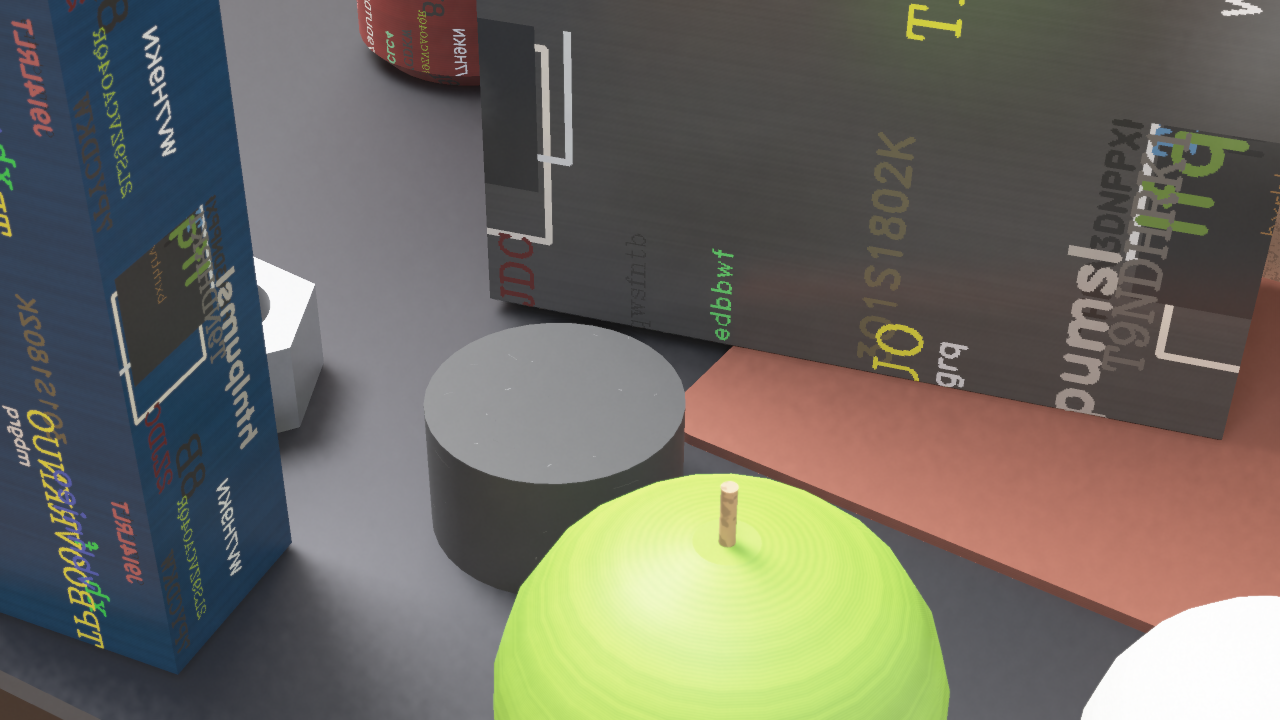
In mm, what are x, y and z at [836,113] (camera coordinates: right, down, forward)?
(38, -47, 368)

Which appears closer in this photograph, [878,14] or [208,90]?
[208,90]

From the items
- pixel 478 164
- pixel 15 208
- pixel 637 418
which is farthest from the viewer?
pixel 478 164

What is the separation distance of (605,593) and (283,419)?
13.9 centimetres

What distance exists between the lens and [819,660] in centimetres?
26.0

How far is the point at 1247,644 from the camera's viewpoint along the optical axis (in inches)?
10.43

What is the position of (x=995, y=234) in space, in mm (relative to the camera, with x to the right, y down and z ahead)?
(69, -24, 373)

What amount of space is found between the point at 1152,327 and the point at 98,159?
0.20m

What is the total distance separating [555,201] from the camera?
1.316 ft

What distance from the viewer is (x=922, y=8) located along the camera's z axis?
0.35 meters

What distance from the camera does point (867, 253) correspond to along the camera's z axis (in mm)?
385

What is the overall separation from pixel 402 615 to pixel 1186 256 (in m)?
0.16

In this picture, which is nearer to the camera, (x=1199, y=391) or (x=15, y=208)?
(x=15, y=208)

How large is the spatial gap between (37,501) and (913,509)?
16.1 centimetres

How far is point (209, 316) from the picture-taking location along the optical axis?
31.4 centimetres

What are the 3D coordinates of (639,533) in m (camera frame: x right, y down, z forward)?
(0.000, 0.025, 0.274)

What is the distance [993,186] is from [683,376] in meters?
0.08

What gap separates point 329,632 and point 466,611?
0.03 m

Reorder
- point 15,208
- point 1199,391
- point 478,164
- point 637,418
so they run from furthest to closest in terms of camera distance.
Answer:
1. point 478,164
2. point 1199,391
3. point 637,418
4. point 15,208

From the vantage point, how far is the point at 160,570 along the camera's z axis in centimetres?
32.0

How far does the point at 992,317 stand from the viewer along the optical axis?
1.261 ft

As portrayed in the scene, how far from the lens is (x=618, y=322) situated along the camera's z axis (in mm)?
415
